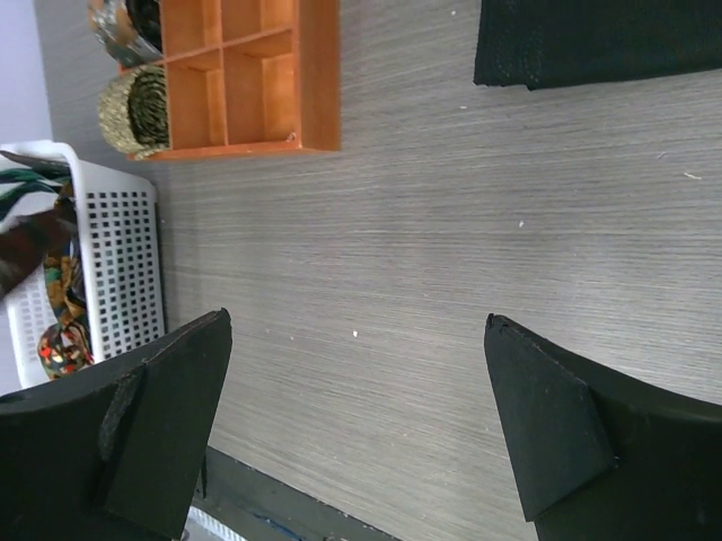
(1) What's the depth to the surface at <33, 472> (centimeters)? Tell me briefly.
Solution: 6.2 cm, roughly.
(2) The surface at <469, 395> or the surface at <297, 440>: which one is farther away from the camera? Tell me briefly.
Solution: I'd go with the surface at <297, 440>.
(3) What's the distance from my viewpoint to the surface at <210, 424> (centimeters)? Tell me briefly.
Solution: 13.0 cm from the camera.
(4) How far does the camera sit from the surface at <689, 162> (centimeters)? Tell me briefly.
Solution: Close to 24.0 cm.
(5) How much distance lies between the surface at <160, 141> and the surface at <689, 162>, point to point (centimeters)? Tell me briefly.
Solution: Straight line: 44.3 cm.
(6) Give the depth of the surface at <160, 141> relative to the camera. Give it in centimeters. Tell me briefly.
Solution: Close to 44.7 cm.
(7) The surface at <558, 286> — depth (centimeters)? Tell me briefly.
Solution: The camera is 28.9 cm from the surface at <558, 286>.
